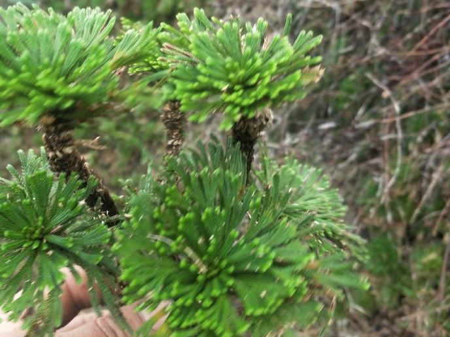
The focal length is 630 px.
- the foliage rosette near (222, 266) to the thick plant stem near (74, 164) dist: 9.9 cm
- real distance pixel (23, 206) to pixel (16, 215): 0.6 cm
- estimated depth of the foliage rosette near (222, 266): 31.7 cm
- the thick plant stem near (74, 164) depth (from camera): 34.6 cm
